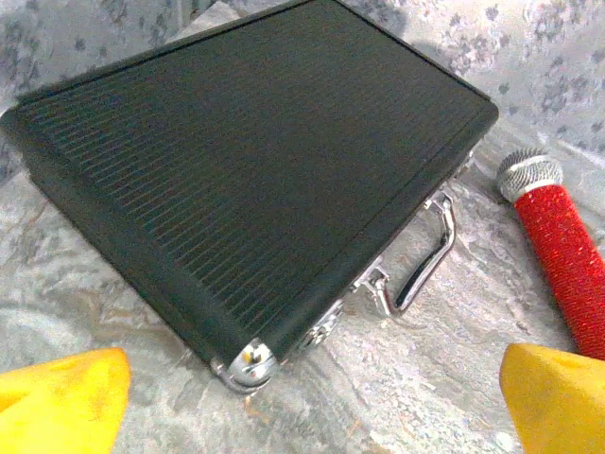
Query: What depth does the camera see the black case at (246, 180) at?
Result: ~20.5 cm
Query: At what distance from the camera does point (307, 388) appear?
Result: ~21.6 cm
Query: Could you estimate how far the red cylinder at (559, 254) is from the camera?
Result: ~27.7 cm
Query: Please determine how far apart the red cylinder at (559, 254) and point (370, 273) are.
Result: ~16.0 cm
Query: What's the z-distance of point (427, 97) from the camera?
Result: ~28.6 cm
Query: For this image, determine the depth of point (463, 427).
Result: ~22.2 cm
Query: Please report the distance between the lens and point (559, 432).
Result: ~7.3 cm
